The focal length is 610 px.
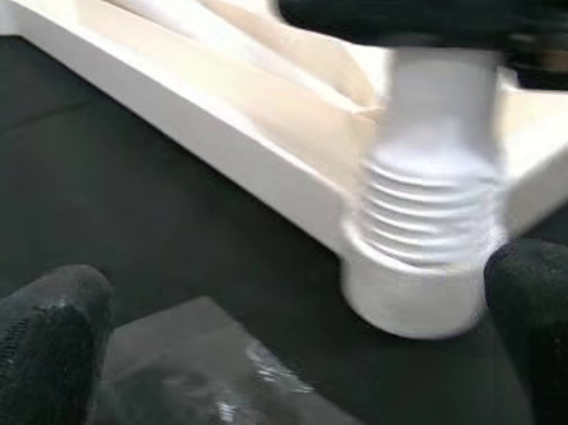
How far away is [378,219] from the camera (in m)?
0.196

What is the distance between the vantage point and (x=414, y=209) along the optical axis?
0.187m

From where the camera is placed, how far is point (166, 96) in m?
0.324

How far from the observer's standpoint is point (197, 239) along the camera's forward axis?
27.4cm

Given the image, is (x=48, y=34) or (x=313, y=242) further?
(x=48, y=34)

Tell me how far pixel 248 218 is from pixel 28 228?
0.105 meters

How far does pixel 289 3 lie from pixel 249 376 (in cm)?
12.6

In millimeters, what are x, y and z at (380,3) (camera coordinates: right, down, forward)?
(23, -49, 143)

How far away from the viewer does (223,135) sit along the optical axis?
29.0 centimetres

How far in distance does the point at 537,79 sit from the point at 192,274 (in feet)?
0.502

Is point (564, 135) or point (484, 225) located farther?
point (564, 135)

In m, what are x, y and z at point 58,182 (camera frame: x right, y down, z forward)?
(-0.119, -0.016, 0.313)

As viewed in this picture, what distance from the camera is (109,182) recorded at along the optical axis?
0.312m

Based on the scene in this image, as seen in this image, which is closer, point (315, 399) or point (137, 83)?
point (315, 399)

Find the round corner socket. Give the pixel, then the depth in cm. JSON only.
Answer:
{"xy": [418, 292], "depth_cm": 20.3}

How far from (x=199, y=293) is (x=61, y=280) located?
0.527 ft

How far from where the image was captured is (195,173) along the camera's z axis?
0.316 metres

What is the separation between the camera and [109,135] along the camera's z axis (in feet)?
1.154
